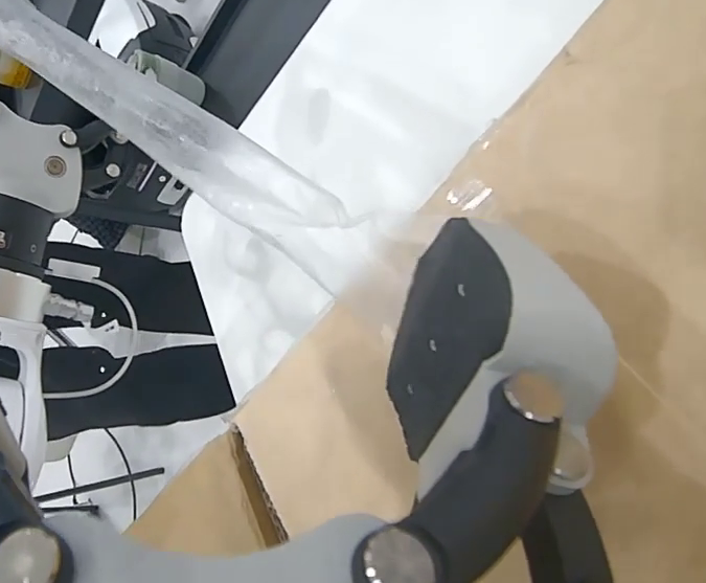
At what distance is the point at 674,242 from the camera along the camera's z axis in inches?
4.40

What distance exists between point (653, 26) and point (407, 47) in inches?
10.07

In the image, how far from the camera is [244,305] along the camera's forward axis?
429 millimetres

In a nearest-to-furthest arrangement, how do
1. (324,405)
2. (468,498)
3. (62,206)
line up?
(468,498)
(324,405)
(62,206)

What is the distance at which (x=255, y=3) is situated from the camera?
0.761m

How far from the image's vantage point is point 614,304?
12.0cm

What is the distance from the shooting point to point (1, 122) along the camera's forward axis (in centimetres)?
22.2

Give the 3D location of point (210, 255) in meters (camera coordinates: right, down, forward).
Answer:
(-0.130, -0.026, 0.459)

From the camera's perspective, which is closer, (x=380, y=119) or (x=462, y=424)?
(x=462, y=424)

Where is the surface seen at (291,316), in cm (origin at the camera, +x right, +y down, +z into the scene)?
(-4.8, 2.3, 40.0)

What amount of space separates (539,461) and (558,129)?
0.077 meters

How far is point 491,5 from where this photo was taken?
0.991ft

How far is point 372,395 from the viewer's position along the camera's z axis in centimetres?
16.1

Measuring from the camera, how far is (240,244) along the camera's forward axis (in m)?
0.439

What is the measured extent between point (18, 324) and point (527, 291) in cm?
23.1

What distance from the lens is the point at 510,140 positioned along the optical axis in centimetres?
13.1

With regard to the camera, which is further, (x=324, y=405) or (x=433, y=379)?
(x=324, y=405)

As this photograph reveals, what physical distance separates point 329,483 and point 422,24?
0.292 m

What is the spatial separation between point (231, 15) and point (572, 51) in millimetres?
828

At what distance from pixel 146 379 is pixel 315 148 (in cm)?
55.2

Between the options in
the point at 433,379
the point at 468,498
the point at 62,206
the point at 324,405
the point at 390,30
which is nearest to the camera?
the point at 468,498

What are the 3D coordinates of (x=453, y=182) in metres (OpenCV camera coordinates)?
(0.027, -0.028, 0.142)

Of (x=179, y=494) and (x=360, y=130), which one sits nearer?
(x=179, y=494)
